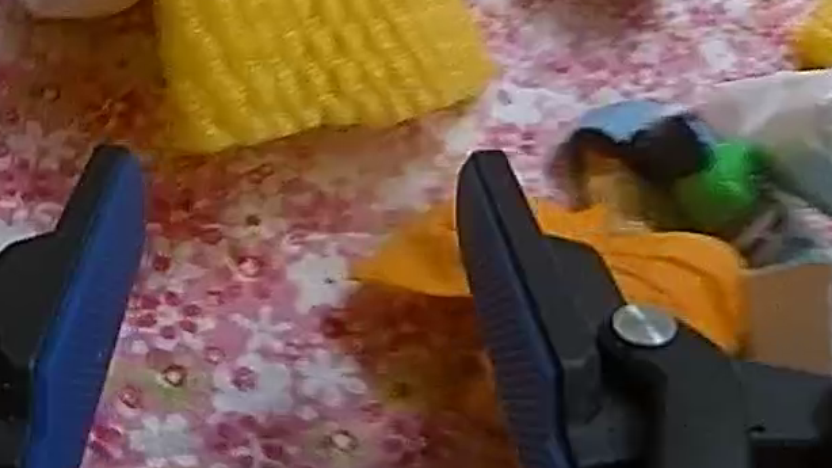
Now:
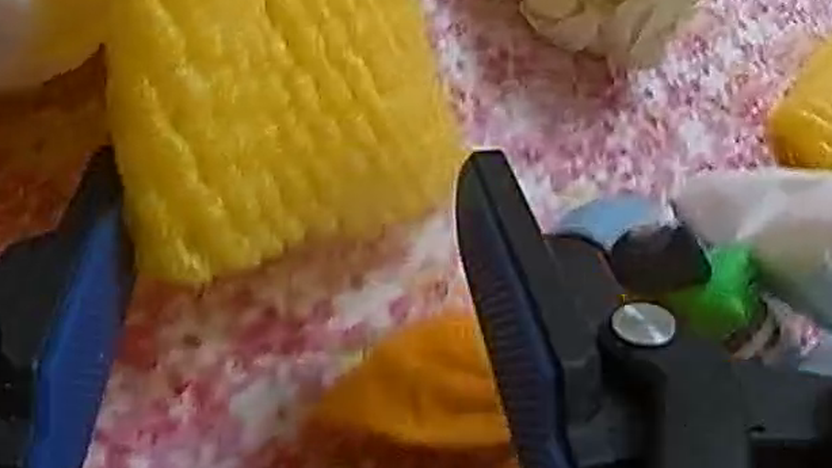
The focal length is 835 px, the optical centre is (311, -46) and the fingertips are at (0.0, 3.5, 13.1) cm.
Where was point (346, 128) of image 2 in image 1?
[364, 35]
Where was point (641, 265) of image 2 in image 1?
[651, 154]
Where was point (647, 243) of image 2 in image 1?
[655, 134]
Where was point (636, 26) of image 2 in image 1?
out of view
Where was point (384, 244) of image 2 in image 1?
[419, 139]
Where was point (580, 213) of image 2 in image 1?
[602, 112]
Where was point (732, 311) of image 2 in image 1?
[734, 195]
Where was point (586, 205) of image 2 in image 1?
[608, 106]
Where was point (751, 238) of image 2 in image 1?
[754, 132]
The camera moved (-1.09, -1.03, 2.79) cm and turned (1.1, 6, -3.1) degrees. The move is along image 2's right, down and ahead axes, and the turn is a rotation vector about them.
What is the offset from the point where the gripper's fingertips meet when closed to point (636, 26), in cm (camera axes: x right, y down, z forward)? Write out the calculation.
In image 1: out of view, so can't triangulate
Depth ≈ 18.8 cm
Right of the camera ≈ 7.7 cm
Down from the camera ≈ 1.7 cm
Offset = (right, down, depth) - fingertips = (7.7, 1.7, 18.8) - (0.0, 3.5, 13.1) = (7.7, -1.8, 5.7) cm
Between the fingers? no
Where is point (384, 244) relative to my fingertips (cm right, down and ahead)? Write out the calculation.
In image 1: (419, 139)
Lens distortion: too large to triangulate
Depth ≈ 15.3 cm
Right of the camera ≈ 1.4 cm
Down from the camera ≈ 5.6 cm
Offset = (right, down, depth) - fingertips = (1.4, 5.6, 15.3) - (0.0, 3.5, 13.1) = (1.4, 2.1, 2.2) cm
Between the fingers? no
